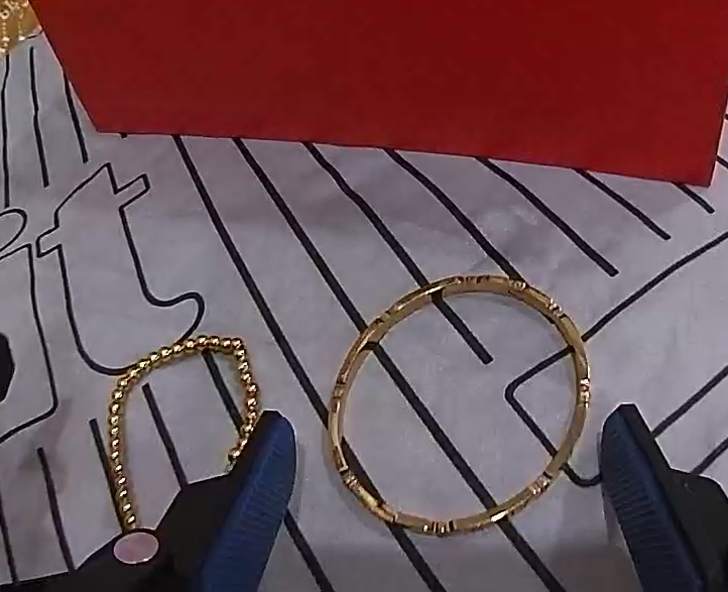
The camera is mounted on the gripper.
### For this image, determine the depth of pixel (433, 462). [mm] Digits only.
127

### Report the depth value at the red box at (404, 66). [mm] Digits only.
157

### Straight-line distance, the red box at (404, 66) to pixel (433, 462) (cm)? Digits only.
10.0

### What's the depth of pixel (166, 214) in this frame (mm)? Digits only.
193

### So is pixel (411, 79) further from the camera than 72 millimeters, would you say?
yes

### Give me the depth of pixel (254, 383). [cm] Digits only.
14.8

